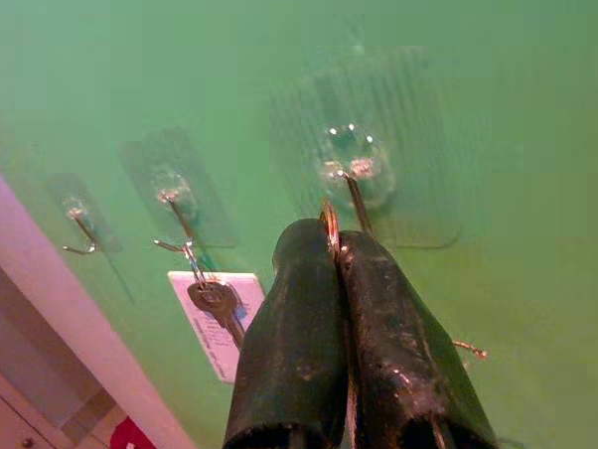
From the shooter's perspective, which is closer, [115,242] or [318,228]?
[318,228]

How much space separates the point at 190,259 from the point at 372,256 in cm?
12.7

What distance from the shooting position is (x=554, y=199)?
99mm

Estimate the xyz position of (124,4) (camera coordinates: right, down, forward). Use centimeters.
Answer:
(-5.9, -7.4, 13.2)

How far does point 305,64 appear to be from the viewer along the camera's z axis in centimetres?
11.3

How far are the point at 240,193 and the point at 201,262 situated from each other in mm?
56

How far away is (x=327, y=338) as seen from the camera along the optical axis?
0.202 feet

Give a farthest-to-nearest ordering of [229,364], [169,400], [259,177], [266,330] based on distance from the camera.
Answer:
[169,400] > [229,364] > [259,177] > [266,330]

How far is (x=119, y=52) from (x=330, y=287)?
126 mm

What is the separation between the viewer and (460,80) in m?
0.096

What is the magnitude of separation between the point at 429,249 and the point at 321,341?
0.075 m

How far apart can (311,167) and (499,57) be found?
0.061m

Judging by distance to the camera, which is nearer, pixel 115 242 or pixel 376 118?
pixel 376 118

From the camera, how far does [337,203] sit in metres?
0.133

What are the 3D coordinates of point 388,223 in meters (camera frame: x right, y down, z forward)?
(0.029, 0.000, 0.128)

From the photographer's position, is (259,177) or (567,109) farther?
(259,177)

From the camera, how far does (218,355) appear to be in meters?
0.218

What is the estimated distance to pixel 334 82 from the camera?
0.112 metres

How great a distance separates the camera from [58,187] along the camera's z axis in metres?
0.226

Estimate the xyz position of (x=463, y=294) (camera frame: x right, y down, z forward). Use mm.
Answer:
(52, 22, 127)

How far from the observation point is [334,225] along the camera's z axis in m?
0.103

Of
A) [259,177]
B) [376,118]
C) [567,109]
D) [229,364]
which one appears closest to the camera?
[567,109]

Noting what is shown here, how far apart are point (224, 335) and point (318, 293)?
148 millimetres
